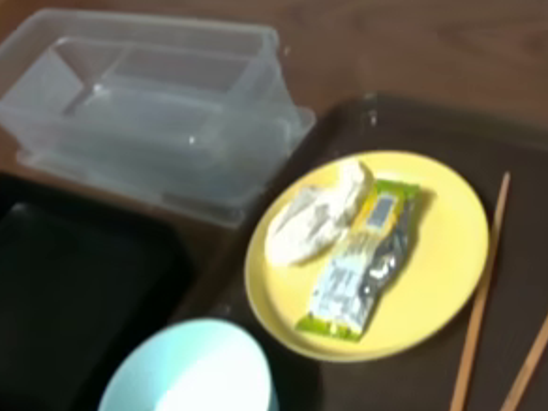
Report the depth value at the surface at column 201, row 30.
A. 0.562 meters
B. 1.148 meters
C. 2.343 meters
A. 0.562 meters
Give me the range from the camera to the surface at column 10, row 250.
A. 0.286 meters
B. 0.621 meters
B. 0.621 meters
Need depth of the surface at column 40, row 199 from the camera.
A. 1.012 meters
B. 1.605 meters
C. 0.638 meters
C. 0.638 meters
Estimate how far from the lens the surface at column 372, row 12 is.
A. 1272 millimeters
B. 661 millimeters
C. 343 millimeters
B. 661 millimeters
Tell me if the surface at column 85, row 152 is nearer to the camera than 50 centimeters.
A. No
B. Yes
A. No
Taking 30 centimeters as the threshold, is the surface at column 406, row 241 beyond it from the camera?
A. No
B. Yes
B. Yes
